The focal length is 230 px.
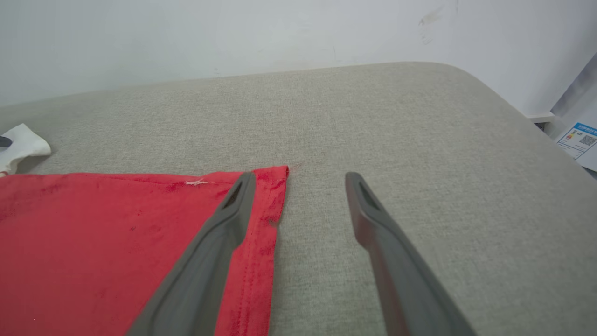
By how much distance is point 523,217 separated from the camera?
17.2cm

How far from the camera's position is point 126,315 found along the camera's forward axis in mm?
139

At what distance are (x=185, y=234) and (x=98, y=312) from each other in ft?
0.228

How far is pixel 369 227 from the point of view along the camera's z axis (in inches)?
3.09

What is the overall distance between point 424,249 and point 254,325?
123 mm

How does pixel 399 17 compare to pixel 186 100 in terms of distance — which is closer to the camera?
pixel 186 100

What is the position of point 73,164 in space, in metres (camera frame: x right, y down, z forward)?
(-0.240, -0.001, 0.234)

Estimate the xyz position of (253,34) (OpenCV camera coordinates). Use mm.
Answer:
(-94, -277, 477)

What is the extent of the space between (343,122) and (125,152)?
0.794 feet

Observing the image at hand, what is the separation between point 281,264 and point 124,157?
206 millimetres

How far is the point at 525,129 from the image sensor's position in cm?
24.1

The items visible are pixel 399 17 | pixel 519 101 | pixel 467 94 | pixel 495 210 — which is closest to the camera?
pixel 495 210

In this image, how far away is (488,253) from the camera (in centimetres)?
15.6

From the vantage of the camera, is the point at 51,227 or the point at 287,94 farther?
the point at 287,94

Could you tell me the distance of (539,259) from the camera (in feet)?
0.495

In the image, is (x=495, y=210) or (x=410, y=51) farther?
(x=410, y=51)

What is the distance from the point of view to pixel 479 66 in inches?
21.79

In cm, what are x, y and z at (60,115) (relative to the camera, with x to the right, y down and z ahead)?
(-34.6, -7.2, 31.6)

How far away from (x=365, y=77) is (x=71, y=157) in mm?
386

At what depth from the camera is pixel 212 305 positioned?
64 mm

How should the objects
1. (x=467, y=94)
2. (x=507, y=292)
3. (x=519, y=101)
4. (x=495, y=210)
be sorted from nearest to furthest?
(x=507, y=292) → (x=495, y=210) → (x=467, y=94) → (x=519, y=101)

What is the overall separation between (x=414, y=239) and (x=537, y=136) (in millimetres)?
205

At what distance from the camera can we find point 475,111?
26.5cm
